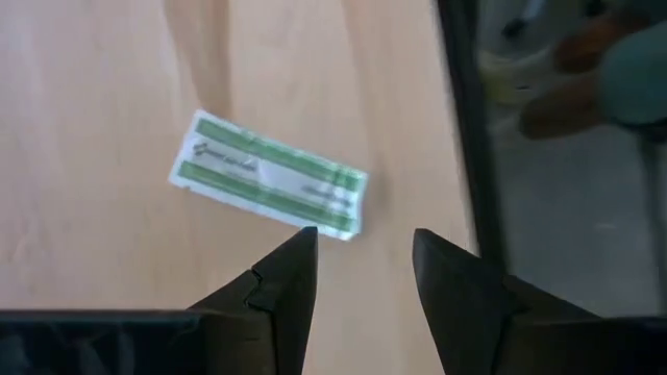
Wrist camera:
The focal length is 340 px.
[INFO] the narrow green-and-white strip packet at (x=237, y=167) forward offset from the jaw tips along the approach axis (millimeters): 51
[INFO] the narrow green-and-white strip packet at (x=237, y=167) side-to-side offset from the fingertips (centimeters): left: 5.5
